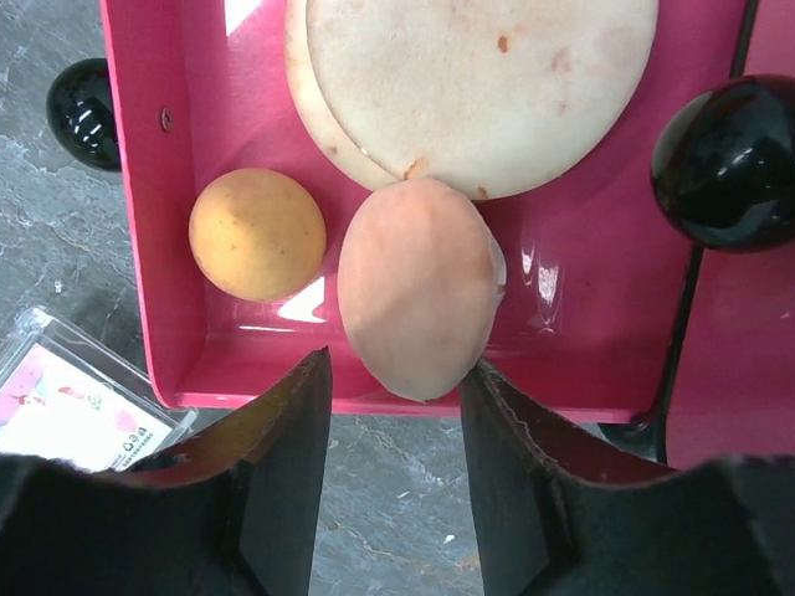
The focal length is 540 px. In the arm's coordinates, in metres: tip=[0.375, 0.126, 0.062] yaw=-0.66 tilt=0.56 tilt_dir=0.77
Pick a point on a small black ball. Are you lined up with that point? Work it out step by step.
Small black ball: pixel (755, 148)
Where the gripper would land: (394, 360)
Gap right in the image ≈ 0.055 m
Gap up in the image ≈ 0.059 m
Image right, in the arm's axes = (cos(yaw), sin(yaw)) = (cos(-0.66), sin(-0.66)) = (0.790, -0.613)
Image up, in the arm's axes = (-sin(yaw), cos(yaw)) = (0.613, 0.790)
Move = gap right × image right + gap up × image up = 0.055 × (0.790, -0.613) + 0.059 × (0.613, 0.790) = (0.080, 0.013) m
New position = tip + move = (0.375, 0.126) + (0.080, 0.013) = (0.455, 0.139) m
Distance to move = √(0.080² + 0.013²) = 0.081 m
Lined up (within 0.02 m)? 0.081 ≥ 0.02, so no
